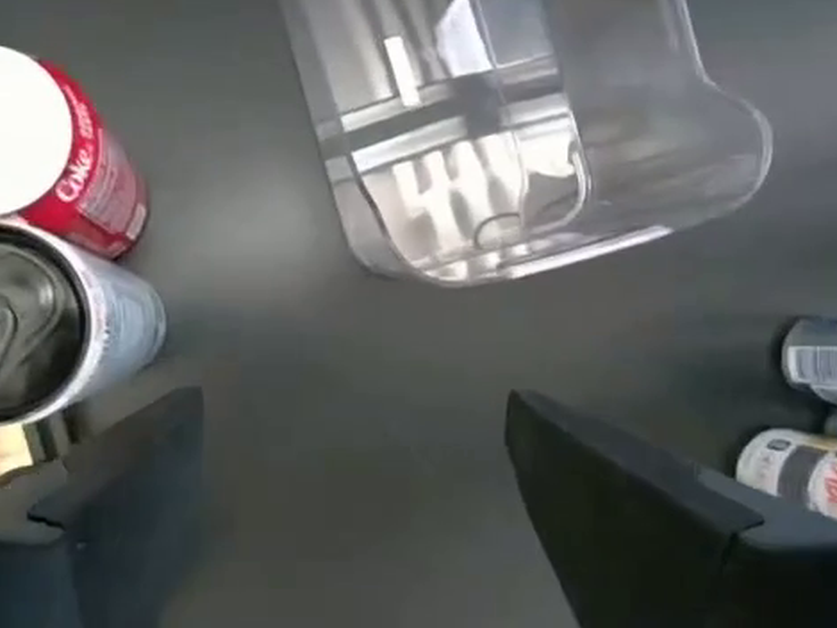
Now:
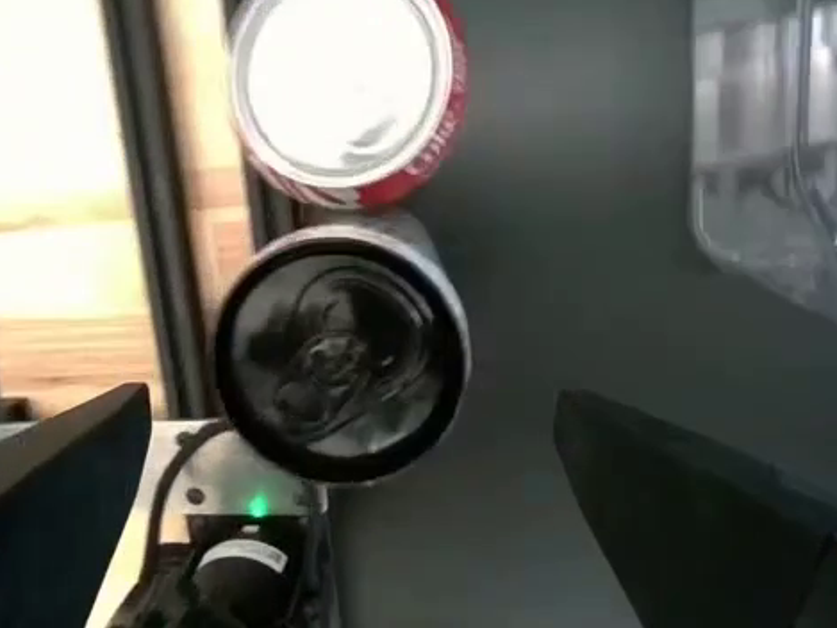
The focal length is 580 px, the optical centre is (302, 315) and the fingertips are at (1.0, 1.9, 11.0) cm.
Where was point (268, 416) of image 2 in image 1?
out of view
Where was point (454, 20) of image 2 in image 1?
[77, 92]
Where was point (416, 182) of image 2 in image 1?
[76, 211]
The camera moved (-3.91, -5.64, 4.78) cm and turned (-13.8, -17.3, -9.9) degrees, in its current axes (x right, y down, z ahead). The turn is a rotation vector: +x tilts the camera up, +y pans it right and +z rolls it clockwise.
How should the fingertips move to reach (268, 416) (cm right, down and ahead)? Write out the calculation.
Match in image 1: out of view, so can't triangulate
Depth by eye ≈ 12.4 cm
Right of the camera = (x − centre x) × depth ÷ focal length = (268 − 302) × 12.4 ÷ 580 = -0.7 cm
Down from the camera = (y − centre y) × depth ÷ focal length = (416 − 315) × 12.4 ÷ 580 = 2.2 cm
From the fingertips = (right, down, depth) − fingertips = (-0.7, 2.2, 12.4) − (1.0, 1.9, 11.0) = (-1.7, 0.3, 1.4) cm
Between the fingers? maybe
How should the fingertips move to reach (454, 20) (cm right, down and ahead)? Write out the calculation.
Match in image 1: (77, 92)
Lens distortion: small
Corrected for the turn = (77, 92) rotated by (13.8, 17.3, 9.9) degrees = (302, -92)
Parallax in x = 302 − 454 = -152 px
Pixels from centre = 302 − 302 = 0 px
Depth = (focal length × move right − pixels from centre × move ahead) ÷ parallax = (580 × (-3.91) − 0 × 4.78) ÷ (-152) = (-2267.8 − 0) ÷ (-152) = -2267.8 ÷ (-152) = 14.9 cm
Right of the camera = (x − centre x) × depth ÷ focal length = (454 − 302) × 14.9 ÷ 580 = 3.9 cm
Down from the camera = (y − centre y) × depth ÷ focal length = (20 − 315) × 14.9 ÷ 580 = -7.6 cm
From the fingertips = (right, down, depth) − fingertips = (3.9, -7.6, 14.9) − (1.0, 1.9, 11.0) = (2.9, -9.5, 3.9) cm
Between the fingers? no
